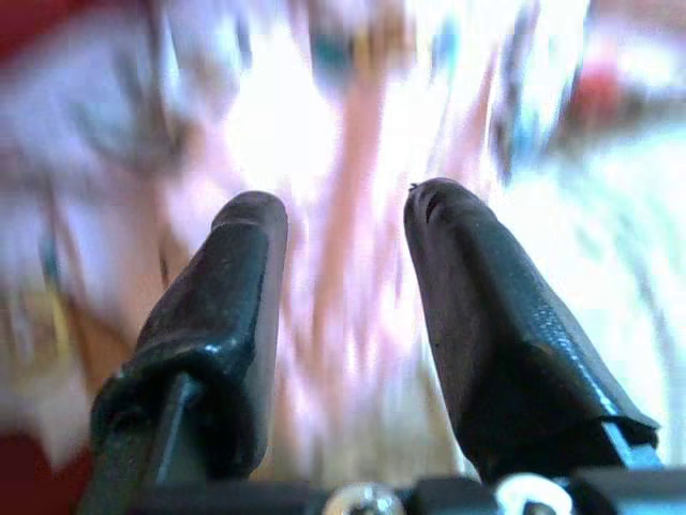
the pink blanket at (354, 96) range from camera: 34 centimetres
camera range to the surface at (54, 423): 32 centimetres
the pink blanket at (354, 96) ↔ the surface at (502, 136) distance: 13 centimetres
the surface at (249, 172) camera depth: 29 centimetres
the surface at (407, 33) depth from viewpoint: 34 centimetres
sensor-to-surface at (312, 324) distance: 31 centimetres
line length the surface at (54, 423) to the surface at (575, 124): 51 centimetres
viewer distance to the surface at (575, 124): 41 centimetres
